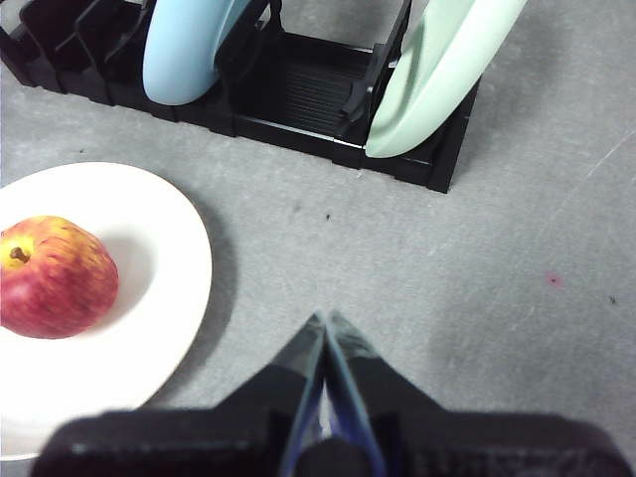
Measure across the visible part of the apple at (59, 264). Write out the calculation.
True size: about 7.0 cm
Edge pixels: (59, 217), (59, 337)
Size in pixels = 337 - 217 = 120 px
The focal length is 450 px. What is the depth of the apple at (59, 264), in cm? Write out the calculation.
Distance from the camera = focal length * true size / size in pixels = 450 * 7.0 / 120 = 26.2 cm
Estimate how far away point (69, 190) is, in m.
0.335
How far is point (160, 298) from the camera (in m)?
0.301
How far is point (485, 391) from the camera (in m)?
0.268
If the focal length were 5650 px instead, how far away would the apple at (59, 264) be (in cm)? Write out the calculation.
Distance from the camera = focal length * true size / size in pixels = 5650 * 7.0 / 120 = 329.6 cm
